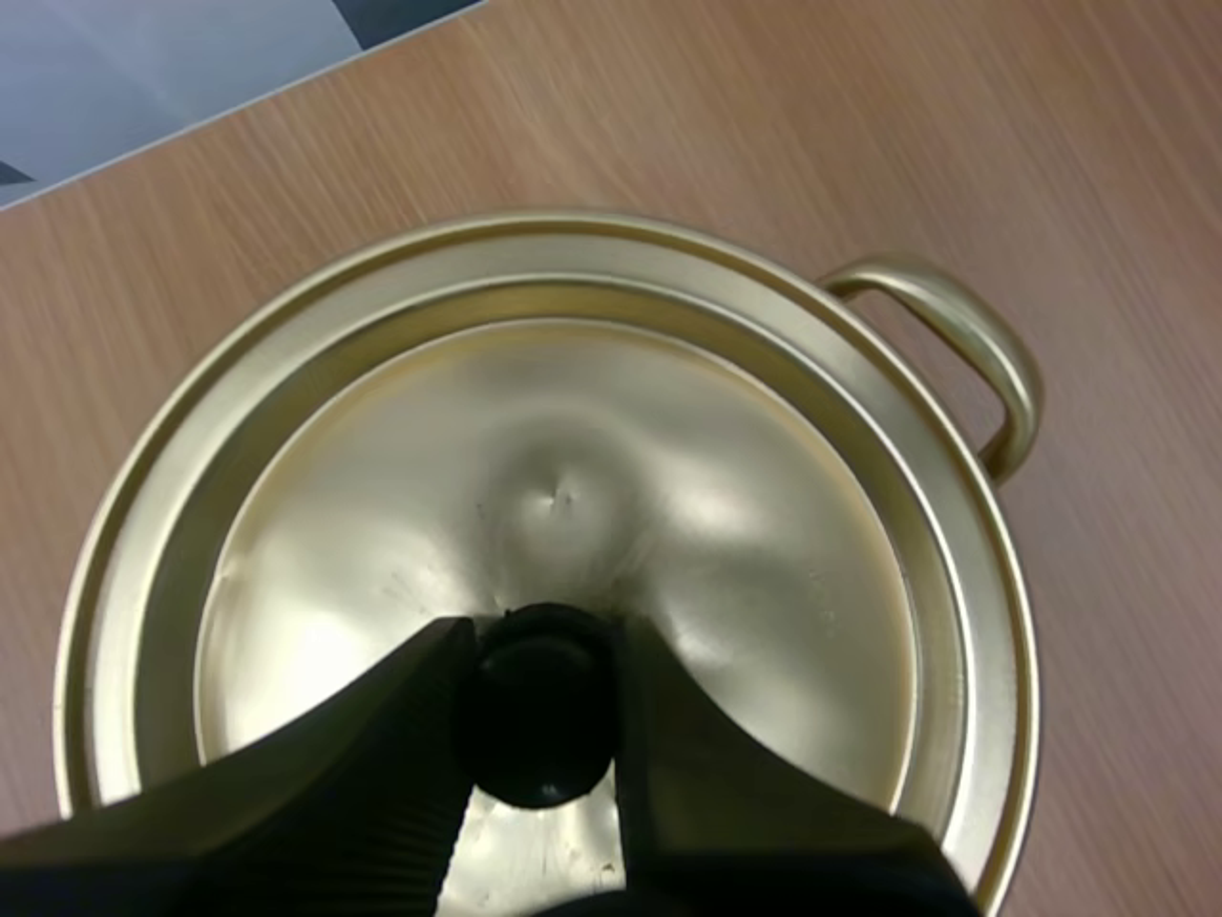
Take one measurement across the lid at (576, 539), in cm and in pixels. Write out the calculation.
Real span ≈ 15.9 cm
Endpoints: (112, 490), (1020, 586)
Apparent span = √((1020 − 112)² + (586 − 490)²) = 913 px
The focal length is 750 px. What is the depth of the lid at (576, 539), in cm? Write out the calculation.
Depth = focal length × real span ÷ apparent span = 750 × 15.9 ÷ 913 = 13.1 cm
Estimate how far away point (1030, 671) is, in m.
0.13
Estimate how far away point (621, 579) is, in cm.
14.1
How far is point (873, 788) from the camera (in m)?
0.14
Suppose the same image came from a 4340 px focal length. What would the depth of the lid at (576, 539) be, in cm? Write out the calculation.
Depth = focal length × real span ÷ apparent span = 4340 × 15.9 ÷ 913 = 75.6 cm
